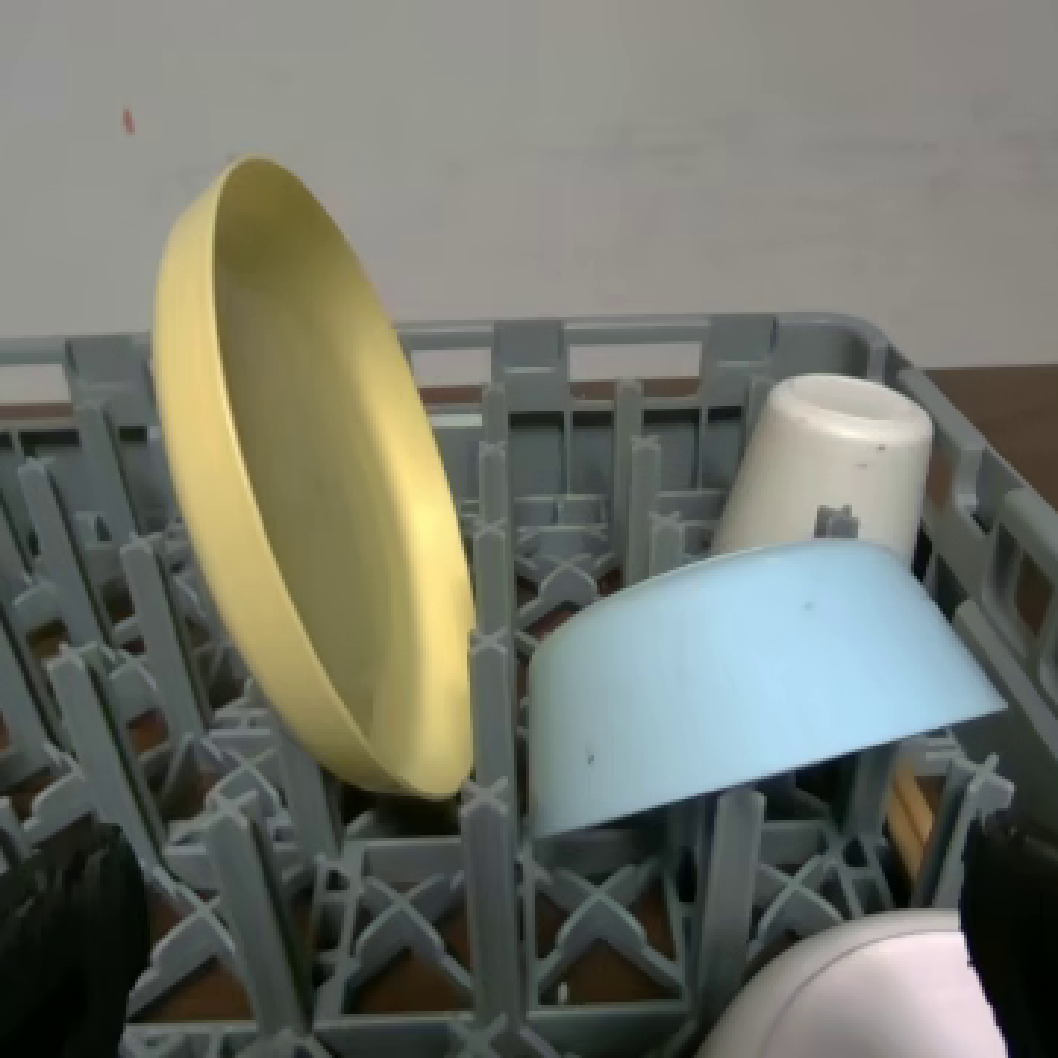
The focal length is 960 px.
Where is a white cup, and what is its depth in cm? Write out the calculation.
Pixel: (841, 436)
Endpoints: (745, 460), (923, 479)
Size in the image = √((923 − 745)² + (479 − 460)²) = 179 px
Physical size ≈ 5.8 cm
Distance = focal length × physical size ÷ size in the image = 960 × 5.8 ÷ 179 = 31.1 cm
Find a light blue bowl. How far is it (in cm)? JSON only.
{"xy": [777, 659], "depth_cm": 19.1}
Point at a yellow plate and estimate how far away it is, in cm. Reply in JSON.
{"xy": [298, 430], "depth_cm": 29.4}
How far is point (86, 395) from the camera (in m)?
0.422
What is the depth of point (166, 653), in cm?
30.2
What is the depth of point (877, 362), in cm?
39.1
